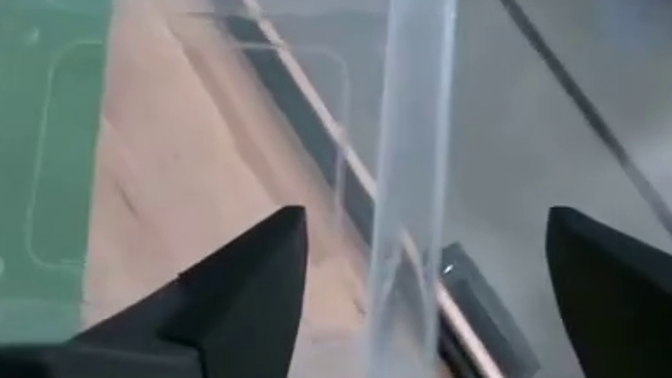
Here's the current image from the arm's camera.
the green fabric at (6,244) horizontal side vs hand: Left
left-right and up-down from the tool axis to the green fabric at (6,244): 277 millimeters left / 160 millimeters down
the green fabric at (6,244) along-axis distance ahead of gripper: 250 millimeters
